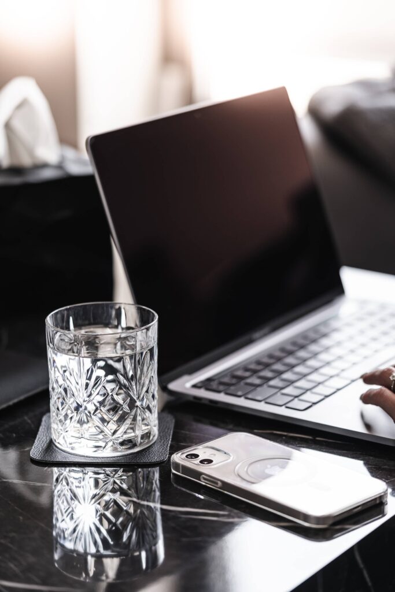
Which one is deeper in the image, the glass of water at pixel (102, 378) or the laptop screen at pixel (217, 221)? The laptop screen.
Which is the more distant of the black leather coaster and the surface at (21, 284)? The surface at (21, 284).
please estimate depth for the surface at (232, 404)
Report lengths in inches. 33.6 inches.
